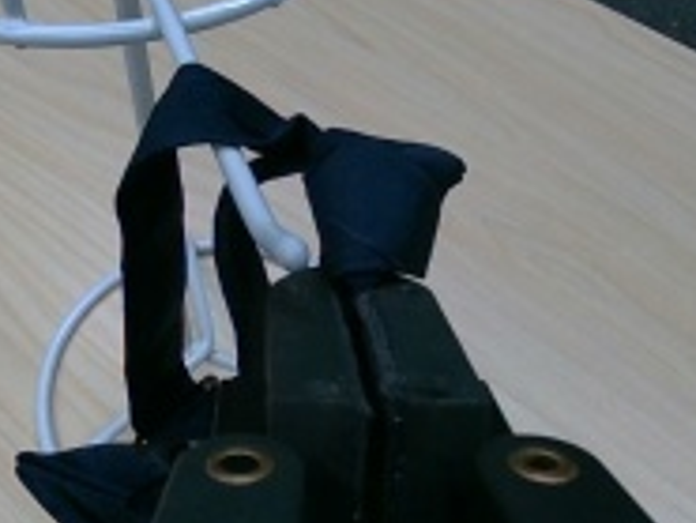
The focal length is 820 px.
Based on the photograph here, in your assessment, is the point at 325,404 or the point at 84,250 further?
the point at 84,250

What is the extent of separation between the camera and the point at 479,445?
0.08 m

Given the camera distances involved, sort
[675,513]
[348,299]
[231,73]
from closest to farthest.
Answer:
[348,299] → [675,513] → [231,73]

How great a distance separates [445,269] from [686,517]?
13.0 centimetres

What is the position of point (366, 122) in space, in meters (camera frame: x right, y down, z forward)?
(0.008, -0.067, 0.401)

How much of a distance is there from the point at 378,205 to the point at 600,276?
0.26 m

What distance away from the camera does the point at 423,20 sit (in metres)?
0.45

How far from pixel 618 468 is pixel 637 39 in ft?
0.80

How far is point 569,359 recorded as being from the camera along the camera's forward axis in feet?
1.09

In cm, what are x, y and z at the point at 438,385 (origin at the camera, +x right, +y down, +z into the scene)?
(0.9, 1.2, 8.2)

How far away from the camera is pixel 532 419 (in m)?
0.32

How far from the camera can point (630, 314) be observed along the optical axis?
347mm

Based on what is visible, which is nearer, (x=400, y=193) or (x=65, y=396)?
(x=400, y=193)

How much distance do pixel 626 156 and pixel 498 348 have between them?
12.8 centimetres

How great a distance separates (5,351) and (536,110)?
0.27 metres

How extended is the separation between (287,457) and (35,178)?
1.078 feet

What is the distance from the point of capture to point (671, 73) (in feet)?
1.43

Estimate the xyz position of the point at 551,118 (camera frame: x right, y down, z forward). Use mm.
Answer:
(97, -69, 411)

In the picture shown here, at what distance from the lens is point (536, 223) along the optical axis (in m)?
0.37

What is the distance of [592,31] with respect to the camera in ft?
1.47

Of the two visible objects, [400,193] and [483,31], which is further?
[483,31]

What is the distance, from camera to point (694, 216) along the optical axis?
0.38 meters

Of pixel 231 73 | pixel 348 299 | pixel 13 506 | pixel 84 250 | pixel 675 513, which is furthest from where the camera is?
pixel 231 73
